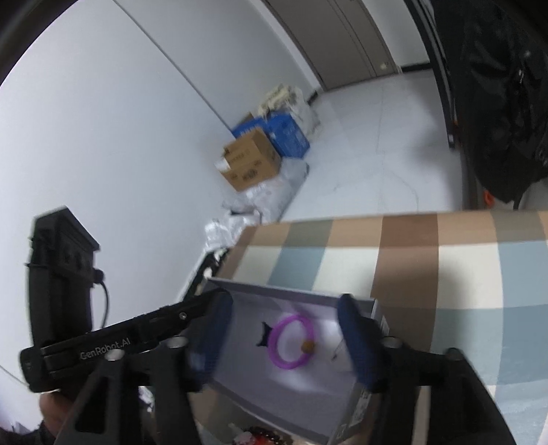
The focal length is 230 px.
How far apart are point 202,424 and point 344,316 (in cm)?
22.4

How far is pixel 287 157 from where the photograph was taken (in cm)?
123.7

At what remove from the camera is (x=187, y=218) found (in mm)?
1049

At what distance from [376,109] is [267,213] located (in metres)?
1.07

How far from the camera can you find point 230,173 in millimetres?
1112

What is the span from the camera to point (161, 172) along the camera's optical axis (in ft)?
3.12

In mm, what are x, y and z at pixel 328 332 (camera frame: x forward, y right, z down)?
(176, 47, 95)

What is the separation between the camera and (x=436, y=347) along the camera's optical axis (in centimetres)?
11.7

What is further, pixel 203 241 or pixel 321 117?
pixel 321 117

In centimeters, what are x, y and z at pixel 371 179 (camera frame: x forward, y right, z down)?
(89.8, 41.4, -19.1)

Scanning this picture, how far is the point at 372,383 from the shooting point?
0.06 m

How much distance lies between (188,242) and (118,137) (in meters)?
0.62

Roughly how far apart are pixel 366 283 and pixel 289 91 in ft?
4.40

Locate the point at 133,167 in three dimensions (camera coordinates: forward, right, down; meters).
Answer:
(0.843, -0.626, -0.254)

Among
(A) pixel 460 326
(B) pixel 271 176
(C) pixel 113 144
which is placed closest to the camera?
(A) pixel 460 326

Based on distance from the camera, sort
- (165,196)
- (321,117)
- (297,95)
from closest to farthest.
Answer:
1. (165,196)
2. (297,95)
3. (321,117)

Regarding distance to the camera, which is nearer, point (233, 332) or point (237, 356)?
point (237, 356)

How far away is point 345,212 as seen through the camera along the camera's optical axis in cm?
86.3

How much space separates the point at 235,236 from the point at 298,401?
37.09 inches

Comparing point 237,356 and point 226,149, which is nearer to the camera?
point 237,356

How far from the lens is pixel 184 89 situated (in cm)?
101.9

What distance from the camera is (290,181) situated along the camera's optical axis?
1089 millimetres

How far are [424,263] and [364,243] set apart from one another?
2.75 inches
